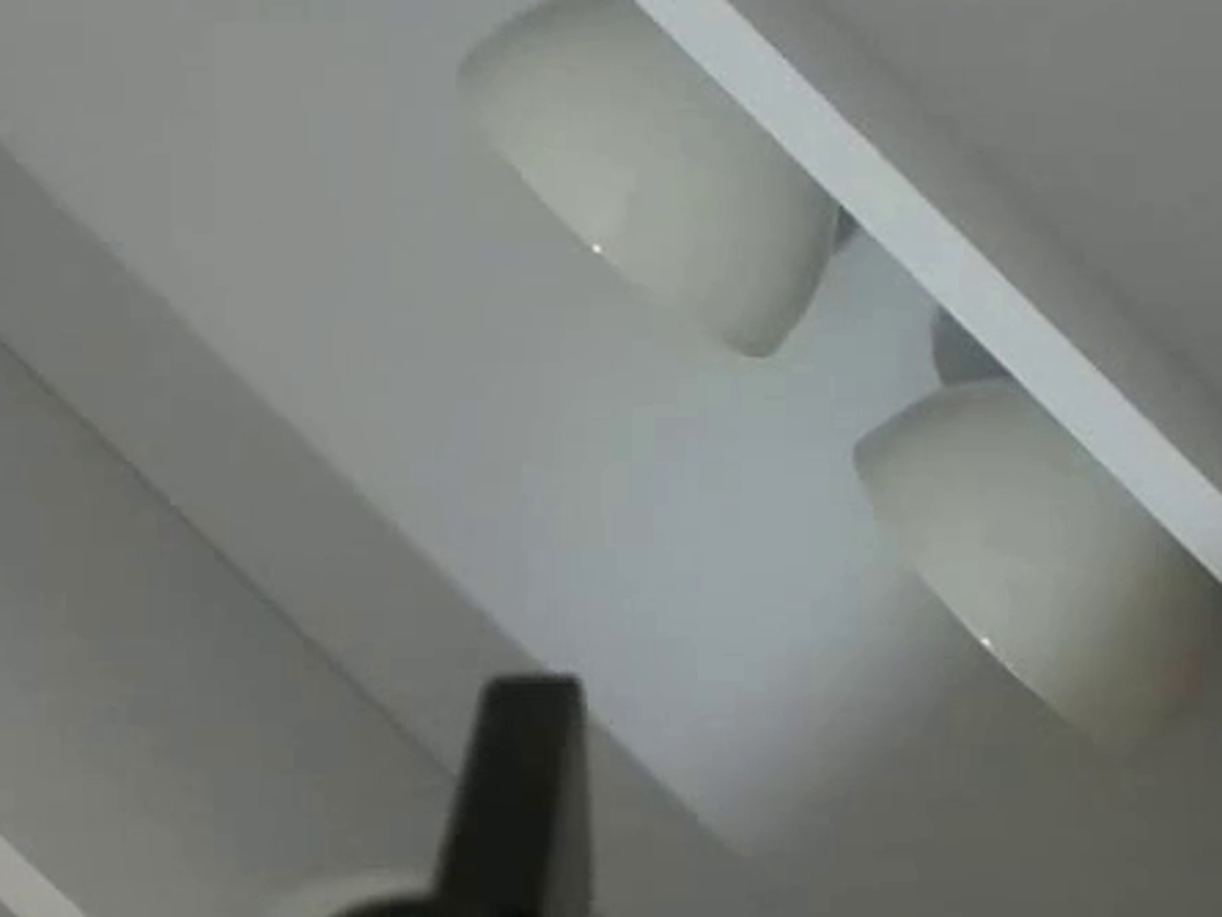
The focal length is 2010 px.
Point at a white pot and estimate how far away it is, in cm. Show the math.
Pixel: (1053, 564)
Edge pixels: (901, 414), (1182, 696)
Apparent size = sqrt((1182 - 901)**2 + (696 - 414)**2) = 398 px
Actual size ~ 12.4 cm
Distance = focal length * actual size / apparent size = 2010 * 12.4 / 398 = 62.6 cm
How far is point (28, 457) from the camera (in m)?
0.756
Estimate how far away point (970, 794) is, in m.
0.779
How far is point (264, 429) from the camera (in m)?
0.795
